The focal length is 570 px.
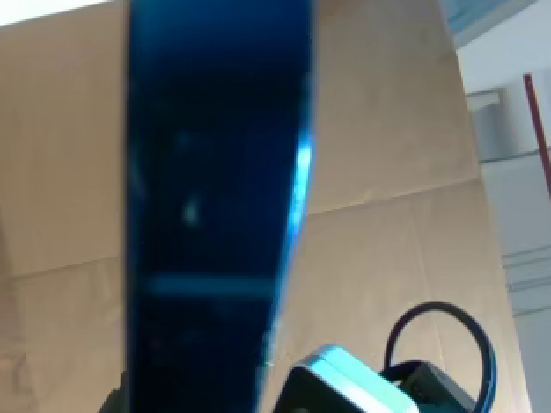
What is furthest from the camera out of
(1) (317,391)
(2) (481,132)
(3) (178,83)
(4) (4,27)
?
(2) (481,132)

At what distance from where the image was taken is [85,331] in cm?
90.4

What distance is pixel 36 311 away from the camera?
0.892 m

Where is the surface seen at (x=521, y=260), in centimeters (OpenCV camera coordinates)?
(128.9, 29.6, 333.2)

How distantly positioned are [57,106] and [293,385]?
81.7 centimetres

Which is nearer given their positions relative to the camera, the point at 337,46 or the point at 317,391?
the point at 317,391

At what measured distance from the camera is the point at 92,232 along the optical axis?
905mm

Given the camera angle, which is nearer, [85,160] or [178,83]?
[178,83]

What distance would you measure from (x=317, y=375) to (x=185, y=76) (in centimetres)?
17.0

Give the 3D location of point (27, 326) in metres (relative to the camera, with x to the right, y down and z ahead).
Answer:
(-0.412, 0.199, 0.890)

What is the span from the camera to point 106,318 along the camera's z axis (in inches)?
35.77

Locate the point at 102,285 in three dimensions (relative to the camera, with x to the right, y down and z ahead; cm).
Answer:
(-28.5, 13.0, 90.7)

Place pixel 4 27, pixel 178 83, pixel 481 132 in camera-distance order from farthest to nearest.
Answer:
pixel 481 132 > pixel 4 27 > pixel 178 83

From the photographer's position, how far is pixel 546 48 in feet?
9.349

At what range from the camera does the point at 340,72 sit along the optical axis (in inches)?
37.19

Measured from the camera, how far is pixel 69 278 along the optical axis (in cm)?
90.0

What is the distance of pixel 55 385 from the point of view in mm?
896

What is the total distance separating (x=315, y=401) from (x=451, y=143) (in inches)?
32.46

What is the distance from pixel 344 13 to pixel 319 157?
233mm

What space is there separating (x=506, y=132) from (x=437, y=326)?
8.493 ft

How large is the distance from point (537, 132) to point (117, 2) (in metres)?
2.823

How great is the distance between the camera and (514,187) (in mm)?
3321

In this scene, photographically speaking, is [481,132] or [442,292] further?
[481,132]
